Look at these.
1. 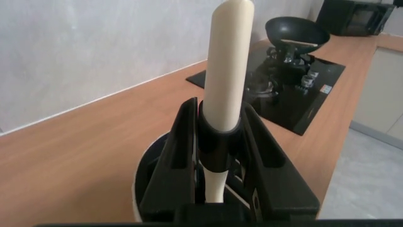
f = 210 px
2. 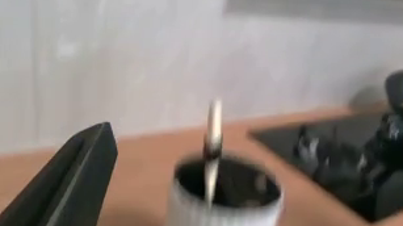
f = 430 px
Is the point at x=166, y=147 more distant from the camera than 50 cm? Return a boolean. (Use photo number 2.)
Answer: True
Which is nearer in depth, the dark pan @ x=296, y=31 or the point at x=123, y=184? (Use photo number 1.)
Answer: point at x=123, y=184
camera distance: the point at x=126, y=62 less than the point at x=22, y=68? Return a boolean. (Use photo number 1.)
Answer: False
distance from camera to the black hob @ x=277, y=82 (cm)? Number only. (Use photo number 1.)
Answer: 71.8
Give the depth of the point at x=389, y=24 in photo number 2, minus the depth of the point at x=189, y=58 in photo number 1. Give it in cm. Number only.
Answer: 52.7
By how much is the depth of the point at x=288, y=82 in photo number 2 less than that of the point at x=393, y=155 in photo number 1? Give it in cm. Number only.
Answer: 28.0
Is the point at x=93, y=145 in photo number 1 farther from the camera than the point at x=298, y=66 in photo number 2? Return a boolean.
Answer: False
